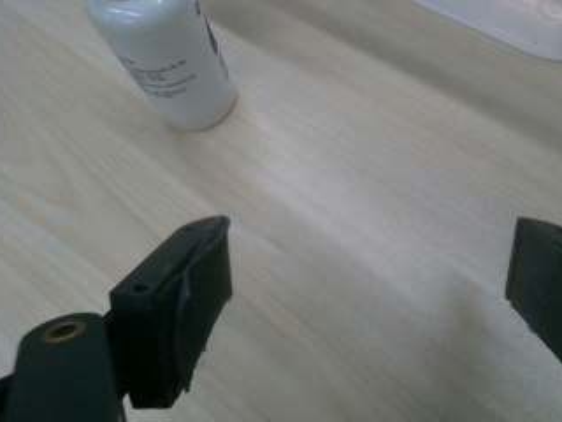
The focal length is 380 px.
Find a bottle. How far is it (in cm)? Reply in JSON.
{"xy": [165, 58], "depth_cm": 11.3}
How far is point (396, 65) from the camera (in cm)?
15.4
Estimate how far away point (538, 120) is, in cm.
14.1
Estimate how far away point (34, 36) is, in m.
0.170
